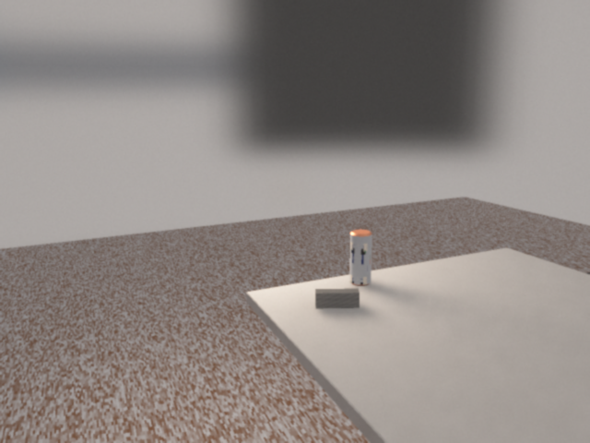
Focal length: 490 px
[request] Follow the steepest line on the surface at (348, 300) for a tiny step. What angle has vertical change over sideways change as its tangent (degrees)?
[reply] 90 degrees
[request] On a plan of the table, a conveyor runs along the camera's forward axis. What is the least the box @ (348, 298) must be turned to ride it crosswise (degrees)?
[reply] 0 degrees
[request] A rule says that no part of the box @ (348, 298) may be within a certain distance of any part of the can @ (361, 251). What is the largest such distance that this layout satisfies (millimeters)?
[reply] 104 mm
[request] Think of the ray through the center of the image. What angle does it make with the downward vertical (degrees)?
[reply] 77 degrees
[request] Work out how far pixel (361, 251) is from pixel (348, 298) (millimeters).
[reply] 154 mm
